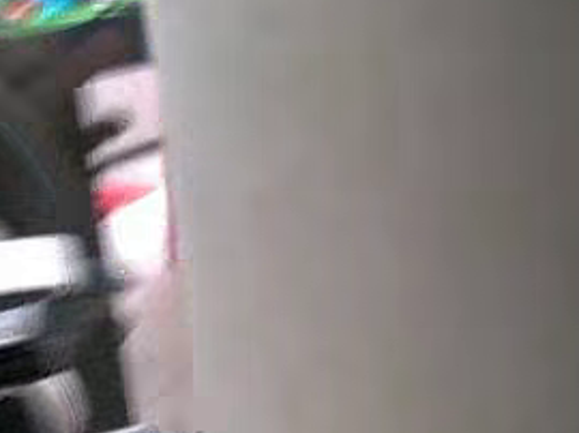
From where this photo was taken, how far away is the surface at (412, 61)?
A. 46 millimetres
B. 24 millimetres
A. 46 millimetres
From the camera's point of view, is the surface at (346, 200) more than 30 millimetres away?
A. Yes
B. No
A. Yes
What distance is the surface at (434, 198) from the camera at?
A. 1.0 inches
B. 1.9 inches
B. 1.9 inches
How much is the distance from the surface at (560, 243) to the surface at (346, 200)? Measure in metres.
0.012 metres
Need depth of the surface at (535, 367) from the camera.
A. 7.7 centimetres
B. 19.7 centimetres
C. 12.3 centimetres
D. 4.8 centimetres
D. 4.8 centimetres
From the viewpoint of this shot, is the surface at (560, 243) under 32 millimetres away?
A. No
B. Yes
A. No
